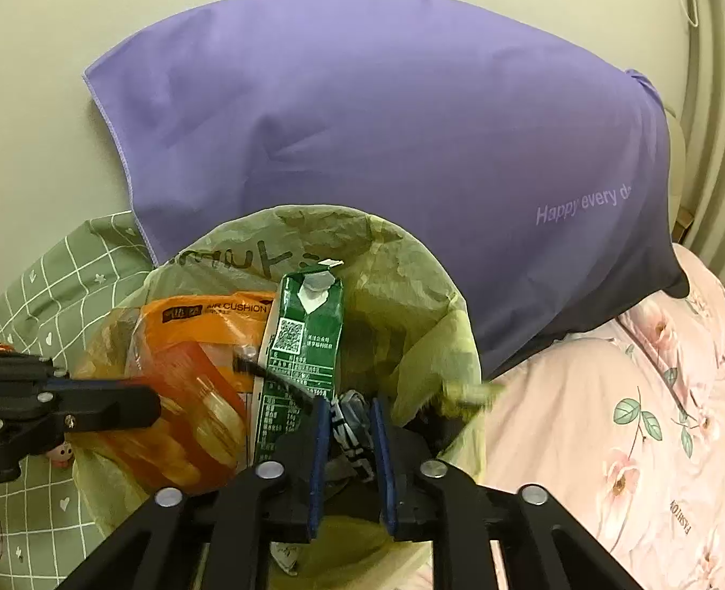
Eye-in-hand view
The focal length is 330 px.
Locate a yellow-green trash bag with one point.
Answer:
[401, 253]
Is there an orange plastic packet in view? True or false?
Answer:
true
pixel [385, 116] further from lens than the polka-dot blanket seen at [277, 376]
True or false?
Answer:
I don't see any polka-dot blanket in this image.
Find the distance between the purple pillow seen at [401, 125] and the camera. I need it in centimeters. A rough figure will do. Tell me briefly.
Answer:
Roughly 26 cm.
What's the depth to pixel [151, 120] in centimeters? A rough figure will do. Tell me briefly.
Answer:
Maybe 23 cm.
